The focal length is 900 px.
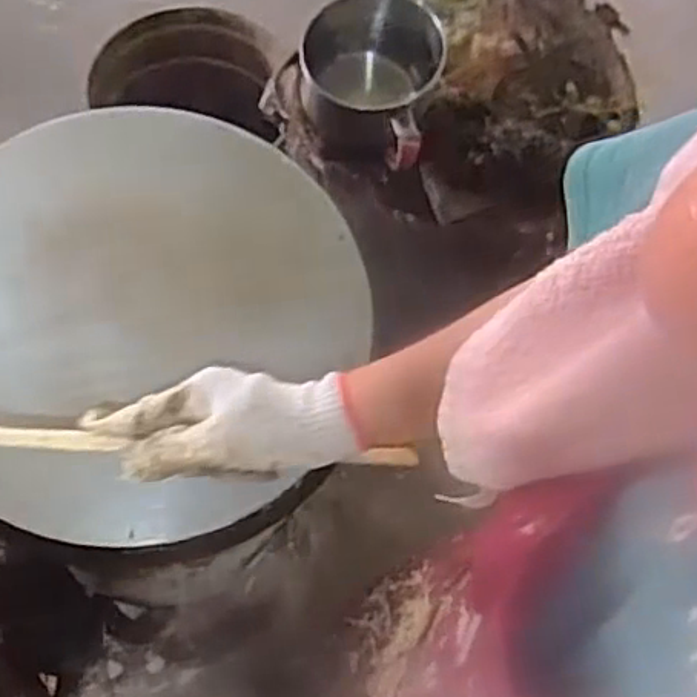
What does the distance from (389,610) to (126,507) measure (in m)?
0.23

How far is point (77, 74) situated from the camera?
183.6 centimetres

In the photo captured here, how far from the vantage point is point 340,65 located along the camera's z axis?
0.98 meters

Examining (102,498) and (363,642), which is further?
(363,642)

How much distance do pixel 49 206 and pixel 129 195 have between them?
7.0 cm

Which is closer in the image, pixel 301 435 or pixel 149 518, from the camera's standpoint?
pixel 301 435

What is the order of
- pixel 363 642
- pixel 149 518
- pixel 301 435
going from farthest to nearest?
pixel 363 642 → pixel 149 518 → pixel 301 435

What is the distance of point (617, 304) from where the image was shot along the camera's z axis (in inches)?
12.30

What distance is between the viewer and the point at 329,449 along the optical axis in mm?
568

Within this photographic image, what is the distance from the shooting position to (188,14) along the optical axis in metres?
1.32

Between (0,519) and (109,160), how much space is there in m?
0.33

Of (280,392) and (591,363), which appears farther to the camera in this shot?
(280,392)

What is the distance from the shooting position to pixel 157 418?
0.58 metres

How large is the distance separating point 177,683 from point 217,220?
858 millimetres

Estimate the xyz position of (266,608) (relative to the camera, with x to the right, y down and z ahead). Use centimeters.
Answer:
(-13.4, 41.8, 140.1)

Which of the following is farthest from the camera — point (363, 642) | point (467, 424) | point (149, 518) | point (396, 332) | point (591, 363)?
point (396, 332)

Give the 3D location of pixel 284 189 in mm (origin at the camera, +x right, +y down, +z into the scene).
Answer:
(-60, -137, 799)

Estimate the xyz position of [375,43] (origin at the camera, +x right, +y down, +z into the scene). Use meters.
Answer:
(0.022, -0.314, 0.975)

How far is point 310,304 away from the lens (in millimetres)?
759

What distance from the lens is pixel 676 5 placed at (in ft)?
7.34

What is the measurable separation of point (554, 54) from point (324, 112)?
0.966 ft

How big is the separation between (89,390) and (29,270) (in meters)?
0.12

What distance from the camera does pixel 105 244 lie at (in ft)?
2.46
